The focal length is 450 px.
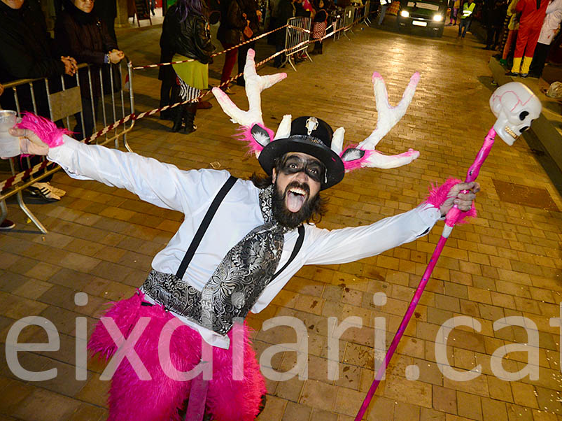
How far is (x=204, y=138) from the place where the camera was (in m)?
7.15

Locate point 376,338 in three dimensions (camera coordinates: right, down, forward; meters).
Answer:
(0.81, 1.09, 3.79)

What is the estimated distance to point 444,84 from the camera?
12776 mm

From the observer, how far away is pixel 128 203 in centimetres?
513

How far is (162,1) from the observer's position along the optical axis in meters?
19.0

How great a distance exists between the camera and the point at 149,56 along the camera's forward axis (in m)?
11.6

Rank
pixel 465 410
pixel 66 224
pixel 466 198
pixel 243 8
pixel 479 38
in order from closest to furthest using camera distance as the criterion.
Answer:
pixel 466 198, pixel 465 410, pixel 66 224, pixel 243 8, pixel 479 38

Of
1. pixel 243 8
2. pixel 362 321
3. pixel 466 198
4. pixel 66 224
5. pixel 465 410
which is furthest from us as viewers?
pixel 243 8

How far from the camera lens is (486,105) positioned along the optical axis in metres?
11.1

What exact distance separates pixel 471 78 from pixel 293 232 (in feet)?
44.2

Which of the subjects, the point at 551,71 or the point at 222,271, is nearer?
the point at 222,271

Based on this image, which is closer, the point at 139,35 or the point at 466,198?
the point at 466,198

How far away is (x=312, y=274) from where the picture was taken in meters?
4.45

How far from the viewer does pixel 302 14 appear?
12.9 metres

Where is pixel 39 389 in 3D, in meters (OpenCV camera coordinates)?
(-1.59, 1.19, 2.99)

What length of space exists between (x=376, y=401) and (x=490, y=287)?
6.73 ft

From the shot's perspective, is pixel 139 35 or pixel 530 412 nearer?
pixel 530 412

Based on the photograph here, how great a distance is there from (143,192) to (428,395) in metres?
2.54

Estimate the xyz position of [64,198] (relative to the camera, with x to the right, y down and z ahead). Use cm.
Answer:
(-243, -14, 508)

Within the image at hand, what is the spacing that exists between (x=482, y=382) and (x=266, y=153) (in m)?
2.56

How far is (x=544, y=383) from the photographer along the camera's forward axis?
3534 millimetres

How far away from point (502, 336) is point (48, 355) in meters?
3.70

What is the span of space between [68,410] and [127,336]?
1035 mm
